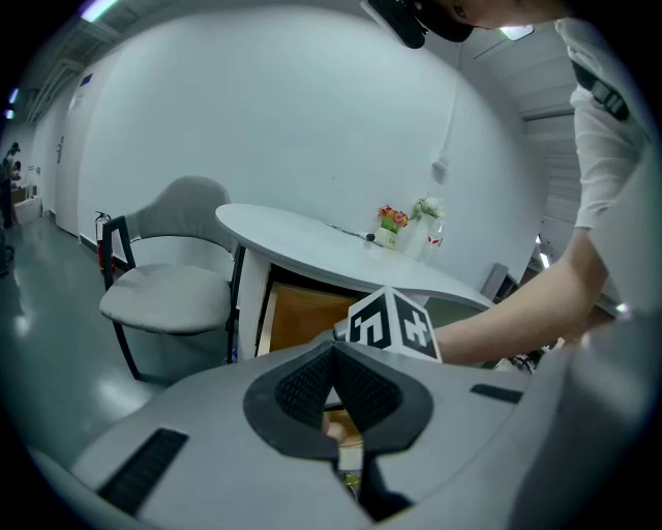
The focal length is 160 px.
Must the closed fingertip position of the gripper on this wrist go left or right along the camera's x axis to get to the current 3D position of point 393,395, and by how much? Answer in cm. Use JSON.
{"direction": "right", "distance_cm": 1.8}

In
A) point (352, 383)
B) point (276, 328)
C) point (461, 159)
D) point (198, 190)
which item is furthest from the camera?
point (461, 159)

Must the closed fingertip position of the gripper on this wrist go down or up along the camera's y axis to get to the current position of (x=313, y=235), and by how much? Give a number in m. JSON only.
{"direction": "up", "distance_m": 0.117}

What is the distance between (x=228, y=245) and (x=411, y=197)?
956 mm

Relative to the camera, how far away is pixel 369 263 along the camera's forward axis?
282 mm

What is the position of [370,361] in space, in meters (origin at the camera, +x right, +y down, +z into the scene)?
(0.021, 0.051, 0.072)

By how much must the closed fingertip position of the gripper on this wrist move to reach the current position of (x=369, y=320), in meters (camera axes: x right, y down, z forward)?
(0.028, -0.002, 0.024)

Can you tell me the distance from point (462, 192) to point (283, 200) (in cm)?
109.5

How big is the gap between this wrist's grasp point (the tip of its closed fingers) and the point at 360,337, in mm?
31

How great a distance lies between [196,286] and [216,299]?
0.108m

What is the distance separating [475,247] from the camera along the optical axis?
3.074 feet

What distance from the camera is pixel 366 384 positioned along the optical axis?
0.067 metres

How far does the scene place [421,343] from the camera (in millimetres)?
105

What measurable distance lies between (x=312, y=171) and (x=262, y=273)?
1.905 feet

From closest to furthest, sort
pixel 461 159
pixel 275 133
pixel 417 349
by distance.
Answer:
pixel 417 349 < pixel 275 133 < pixel 461 159

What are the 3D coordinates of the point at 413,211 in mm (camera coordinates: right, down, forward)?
(446, -280, 758)

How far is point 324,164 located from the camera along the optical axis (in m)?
0.662

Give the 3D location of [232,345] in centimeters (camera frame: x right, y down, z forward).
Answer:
(-40.3, 33.6, 53.9)

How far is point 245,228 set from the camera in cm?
21.1

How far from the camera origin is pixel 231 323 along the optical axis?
0.526m

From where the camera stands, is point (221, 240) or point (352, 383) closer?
point (352, 383)

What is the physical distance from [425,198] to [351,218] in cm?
40.5

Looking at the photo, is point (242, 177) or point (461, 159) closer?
point (242, 177)

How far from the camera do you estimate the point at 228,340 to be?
53.3cm

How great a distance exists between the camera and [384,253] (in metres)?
0.510

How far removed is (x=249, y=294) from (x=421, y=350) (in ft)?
1.205

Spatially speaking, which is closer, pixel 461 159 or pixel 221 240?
pixel 221 240
